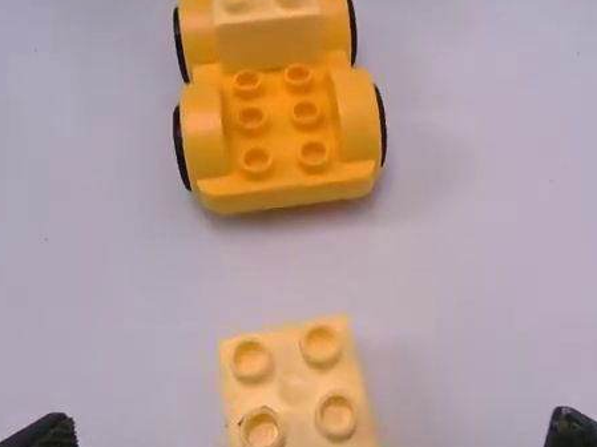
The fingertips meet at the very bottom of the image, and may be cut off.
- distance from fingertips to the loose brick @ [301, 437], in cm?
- Around 1.7 centimetres.
